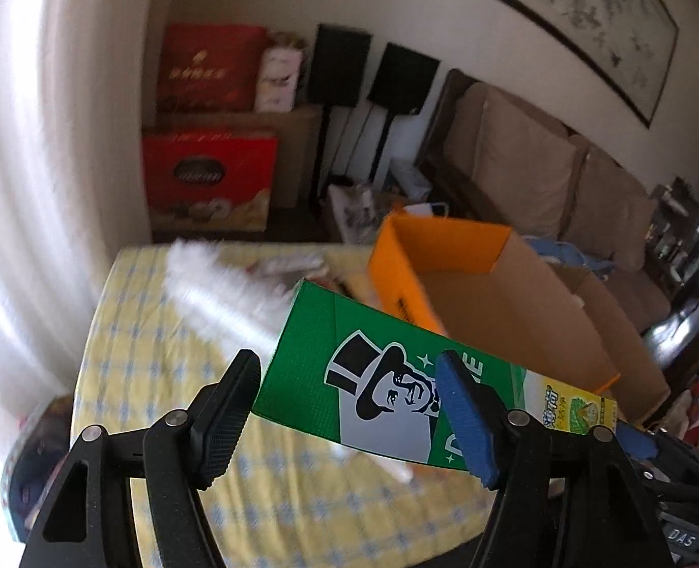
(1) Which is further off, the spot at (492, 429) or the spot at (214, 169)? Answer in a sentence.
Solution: Of the spot at (492, 429) and the spot at (214, 169), the more remote from the camera is the spot at (214, 169).
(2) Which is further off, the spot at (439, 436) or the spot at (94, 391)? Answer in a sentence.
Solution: Of the spot at (439, 436) and the spot at (94, 391), the more remote from the camera is the spot at (94, 391).
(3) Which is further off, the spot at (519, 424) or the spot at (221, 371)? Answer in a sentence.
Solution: Of the spot at (519, 424) and the spot at (221, 371), the more remote from the camera is the spot at (221, 371).
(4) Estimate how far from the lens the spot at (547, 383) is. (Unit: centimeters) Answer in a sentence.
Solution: From the lens, the spot at (547, 383) is about 15.5 centimeters away.
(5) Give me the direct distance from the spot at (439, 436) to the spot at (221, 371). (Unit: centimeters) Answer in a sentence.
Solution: The direct distance between the spot at (439, 436) and the spot at (221, 371) works out to 21.0 centimeters.
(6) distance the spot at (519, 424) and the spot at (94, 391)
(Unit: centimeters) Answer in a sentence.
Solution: The spot at (519, 424) and the spot at (94, 391) sit about 31.0 centimeters from each other.
